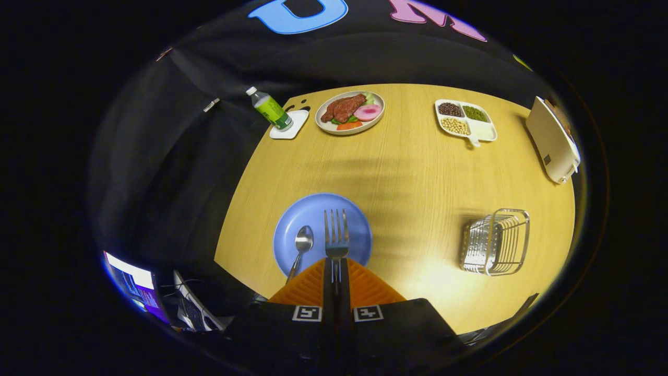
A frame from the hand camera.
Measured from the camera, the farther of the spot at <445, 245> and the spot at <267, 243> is the spot at <267, 243>.
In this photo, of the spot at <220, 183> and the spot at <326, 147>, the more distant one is the spot at <220, 183>.
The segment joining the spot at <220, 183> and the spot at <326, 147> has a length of 70.8 centimeters.
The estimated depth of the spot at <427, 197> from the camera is 28.0 centimeters.
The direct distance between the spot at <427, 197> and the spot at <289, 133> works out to 44.8 centimeters.
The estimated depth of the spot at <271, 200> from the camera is 41.9 centimeters.
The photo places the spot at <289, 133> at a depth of 50.1 centimeters.
